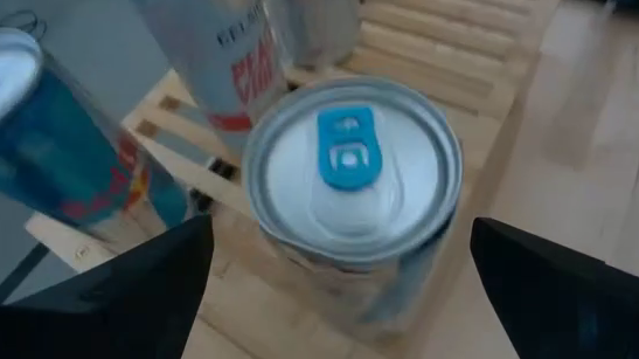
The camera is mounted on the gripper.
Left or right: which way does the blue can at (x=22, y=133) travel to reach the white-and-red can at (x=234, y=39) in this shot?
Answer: right
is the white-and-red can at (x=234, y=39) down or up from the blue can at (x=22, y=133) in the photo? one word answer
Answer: up
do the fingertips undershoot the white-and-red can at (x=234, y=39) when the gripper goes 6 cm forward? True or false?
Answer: True
